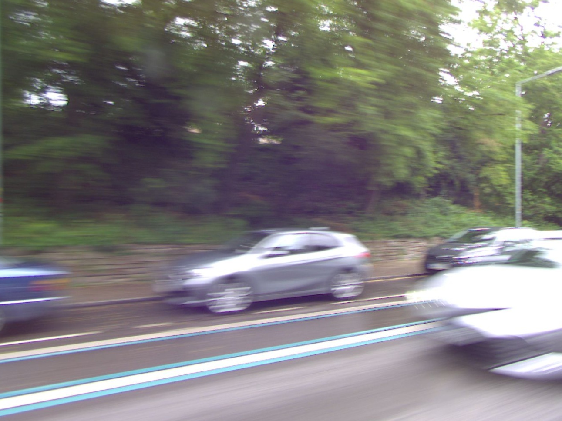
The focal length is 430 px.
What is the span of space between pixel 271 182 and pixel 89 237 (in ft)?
31.2

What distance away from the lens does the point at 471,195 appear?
25783mm

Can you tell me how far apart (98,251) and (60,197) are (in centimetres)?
282

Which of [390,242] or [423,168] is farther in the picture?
[423,168]

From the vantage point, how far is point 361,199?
18.5m

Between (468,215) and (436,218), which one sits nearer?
(436,218)

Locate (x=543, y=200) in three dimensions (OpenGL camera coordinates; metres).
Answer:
(15.75, 0.55, -25.56)

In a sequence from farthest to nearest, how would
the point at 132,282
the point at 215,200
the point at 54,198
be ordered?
the point at 215,200, the point at 54,198, the point at 132,282

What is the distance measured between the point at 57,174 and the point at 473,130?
47.1 feet

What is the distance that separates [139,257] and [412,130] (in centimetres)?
736

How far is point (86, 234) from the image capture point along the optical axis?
33.1 ft

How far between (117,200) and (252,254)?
737 centimetres

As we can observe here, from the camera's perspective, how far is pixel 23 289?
5.97m

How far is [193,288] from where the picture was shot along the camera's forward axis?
731cm

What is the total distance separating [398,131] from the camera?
998 centimetres

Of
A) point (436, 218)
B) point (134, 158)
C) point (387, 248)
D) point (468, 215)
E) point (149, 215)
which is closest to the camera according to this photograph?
point (149, 215)

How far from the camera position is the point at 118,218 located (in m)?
12.2

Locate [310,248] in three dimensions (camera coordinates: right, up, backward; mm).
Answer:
(590, -748, -8597)

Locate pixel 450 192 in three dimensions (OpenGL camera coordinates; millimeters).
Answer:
(10279, 1080, -25911)

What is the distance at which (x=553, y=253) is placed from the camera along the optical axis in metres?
6.65

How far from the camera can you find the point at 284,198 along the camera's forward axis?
15.8 meters

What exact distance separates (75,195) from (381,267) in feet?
30.9

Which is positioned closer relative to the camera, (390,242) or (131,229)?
(131,229)
